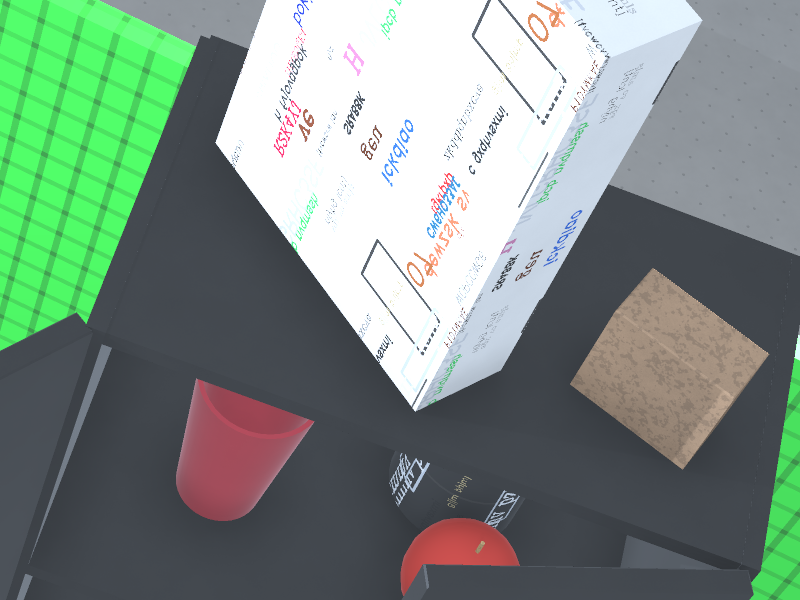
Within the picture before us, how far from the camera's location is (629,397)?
49.35 inches

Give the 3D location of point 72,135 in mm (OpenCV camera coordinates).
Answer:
(-232, -116, 1729)

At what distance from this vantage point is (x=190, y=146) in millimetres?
1294

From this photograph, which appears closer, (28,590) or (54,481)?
(54,481)

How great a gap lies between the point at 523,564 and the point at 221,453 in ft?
0.732

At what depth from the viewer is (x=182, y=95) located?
1312mm

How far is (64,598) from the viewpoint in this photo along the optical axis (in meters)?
1.670

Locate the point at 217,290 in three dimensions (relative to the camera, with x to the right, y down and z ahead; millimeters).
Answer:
(-93, -5, 1246)

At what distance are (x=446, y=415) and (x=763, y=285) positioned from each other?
220mm

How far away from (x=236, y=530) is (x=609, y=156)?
441 mm

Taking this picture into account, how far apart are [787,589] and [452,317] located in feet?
2.408

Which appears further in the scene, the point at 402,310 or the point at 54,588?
the point at 54,588

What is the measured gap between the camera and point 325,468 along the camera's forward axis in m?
1.496

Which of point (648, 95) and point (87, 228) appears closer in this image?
point (648, 95)

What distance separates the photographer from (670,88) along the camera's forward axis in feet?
10.974

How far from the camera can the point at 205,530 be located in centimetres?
144.8

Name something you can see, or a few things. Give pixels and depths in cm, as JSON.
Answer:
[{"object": "box", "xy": [443, 156], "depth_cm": 113.6}]

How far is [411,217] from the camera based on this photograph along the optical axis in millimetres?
1176
